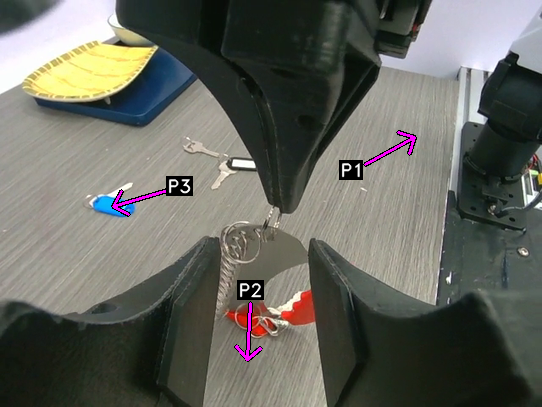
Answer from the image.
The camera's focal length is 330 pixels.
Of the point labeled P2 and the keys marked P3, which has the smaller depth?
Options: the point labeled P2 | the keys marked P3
the point labeled P2

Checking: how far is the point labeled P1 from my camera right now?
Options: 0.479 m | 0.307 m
0.479 m

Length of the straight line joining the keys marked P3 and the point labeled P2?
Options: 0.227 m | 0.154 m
0.227 m

